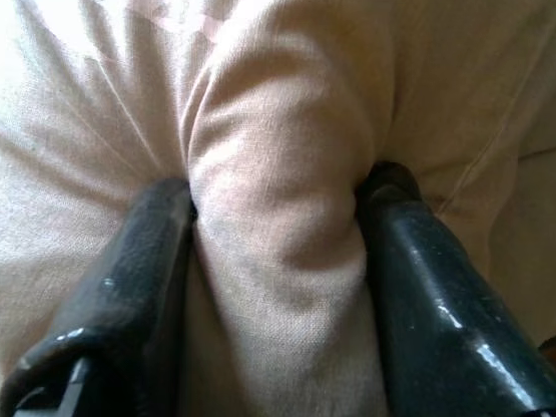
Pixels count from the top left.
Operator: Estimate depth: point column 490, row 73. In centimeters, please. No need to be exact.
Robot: 10 cm or so.
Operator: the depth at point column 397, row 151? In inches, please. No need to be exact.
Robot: Point column 397, row 151 sits about 4 in away.
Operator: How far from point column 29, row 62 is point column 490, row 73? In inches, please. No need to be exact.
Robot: Best guess: 4 in.
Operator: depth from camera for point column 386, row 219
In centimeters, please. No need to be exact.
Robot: I'd estimate 7 cm.
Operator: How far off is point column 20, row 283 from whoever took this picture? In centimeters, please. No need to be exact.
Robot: 8 cm from the camera.
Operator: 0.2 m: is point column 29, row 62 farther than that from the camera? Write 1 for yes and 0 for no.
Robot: 0
